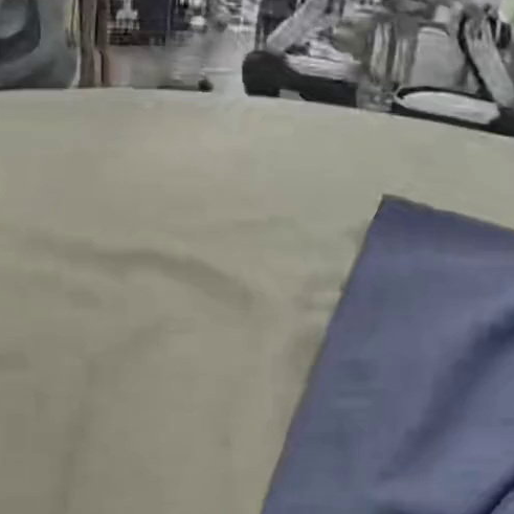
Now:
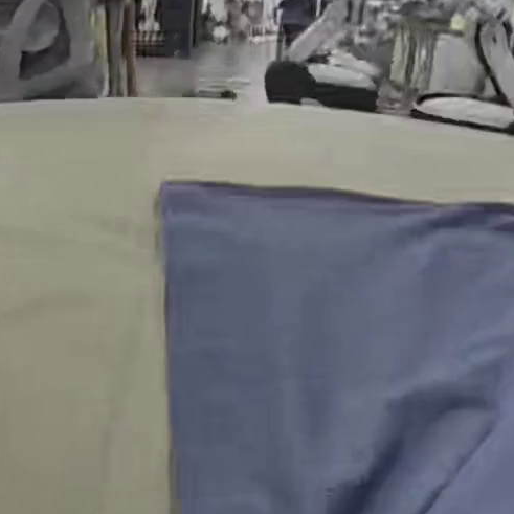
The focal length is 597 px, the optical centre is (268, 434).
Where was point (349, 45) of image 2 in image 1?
[328, 36]
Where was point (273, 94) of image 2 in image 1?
[251, 86]
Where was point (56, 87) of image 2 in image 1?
[23, 76]
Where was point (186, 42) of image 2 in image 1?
[163, 31]
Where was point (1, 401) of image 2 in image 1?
out of view
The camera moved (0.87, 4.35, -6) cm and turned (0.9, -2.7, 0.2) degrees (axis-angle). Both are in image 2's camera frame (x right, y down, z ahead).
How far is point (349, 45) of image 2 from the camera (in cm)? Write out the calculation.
Same point in image 1: (328, 36)
Lens distortion: too large to triangulate
Estimated depth ≈ 347.5 cm
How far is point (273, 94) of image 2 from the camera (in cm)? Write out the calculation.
Same point in image 1: (251, 86)
Lens distortion: too large to triangulate
Estimated depth ≈ 329.6 cm
